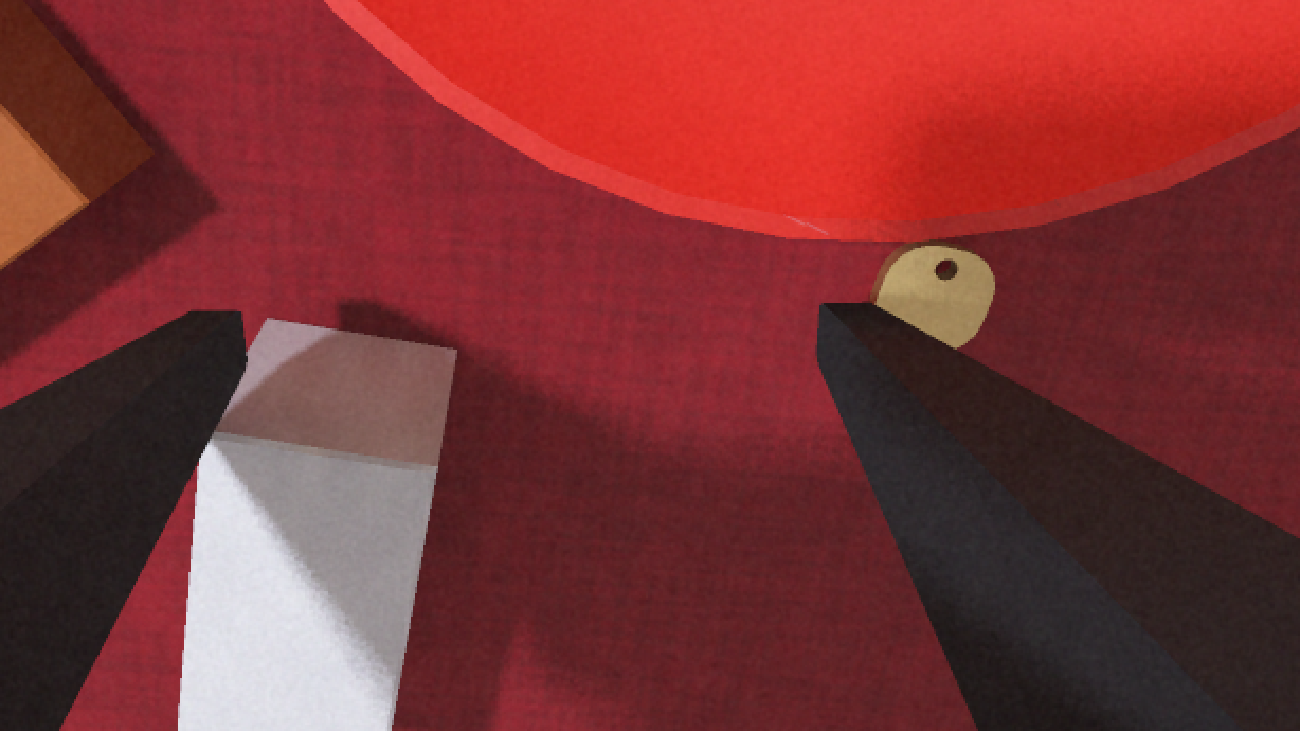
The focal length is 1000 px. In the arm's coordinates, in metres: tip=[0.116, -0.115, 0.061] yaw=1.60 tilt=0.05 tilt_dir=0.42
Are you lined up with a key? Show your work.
Key: at (934, 293)
Spot straight below the gripper: (531, 253)
Offset right in the image ≈ 0.072 m
Offset up in the image ≈ -0.008 m
Image right, in the arm's axes = (cos(yaw), sin(yaw)) = (cos(1.60), sin(1.60)) = (-0.029, 1.000)
Image up, in the arm's axes = (-sin(yaw), cos(yaw)) = (-1.000, -0.029)
Move = offset right × image right + offset up × image up = 0.072 × (-0.029, 1.000) + (-0.008) × (-1.000, -0.029) = (0.006, 0.072) m
Target = tip + move = (0.116, -0.115) + (0.006, 0.072) = (0.122, -0.043) m
Length of the move = √(0.006² + 0.072²) = 0.072 m
Lined up (within 0.02 m)? 0.072 ≥ 0.02, so no
